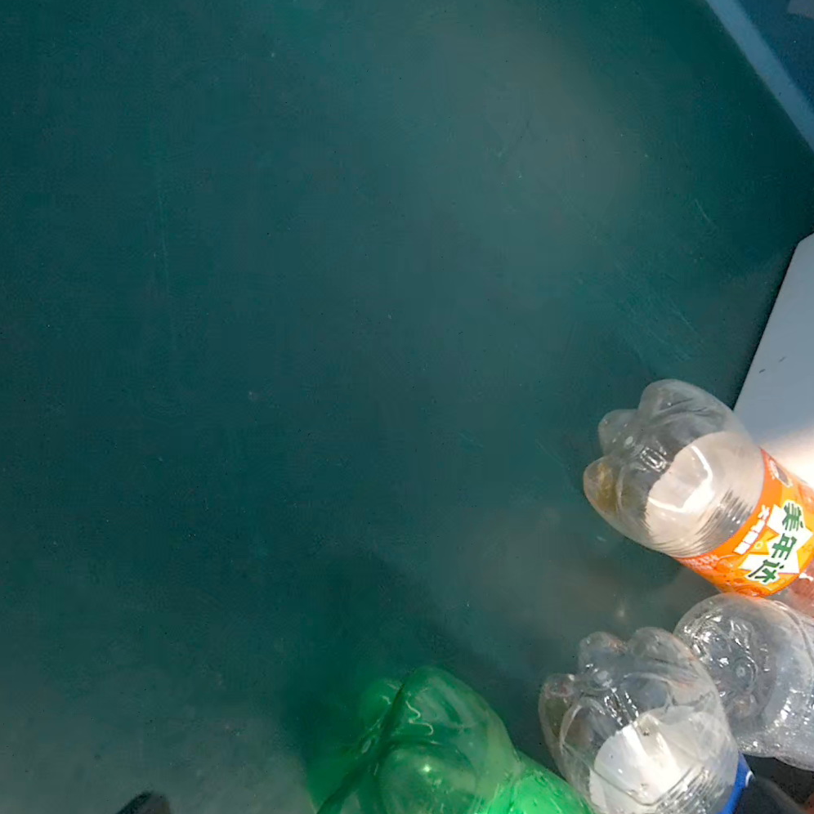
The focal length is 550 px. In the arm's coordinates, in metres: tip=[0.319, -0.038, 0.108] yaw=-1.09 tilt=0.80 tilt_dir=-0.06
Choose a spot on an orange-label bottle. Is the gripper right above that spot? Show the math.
Orange-label bottle: pixel (753, 565)
Where the gripper would land: (303, 701)
Error right in the image ≈ 0.164 m
Error up in the image ≈ 0.041 m
Image right, in the arm's axes = (cos(yaw), sin(yaw)) = (cos(-1.09), sin(-1.09)) = (0.462, -0.887)
Image up, in the arm's axes = (-sin(yaw), cos(yaw)) = (0.887, 0.462)
Move = error right × image right + error up × image up = 0.164 × (0.462, -0.887) + 0.041 × (0.887, 0.462) = (0.112, -0.127) m
New position = tip + move = (0.319, -0.038) + (0.112, -0.127) = (0.431, -0.165) m
Length of the move = √(0.112² + (-0.127)²) = 0.169 m
Lined up (within 0.02 m)? 0.169 ≥ 0.02, so no
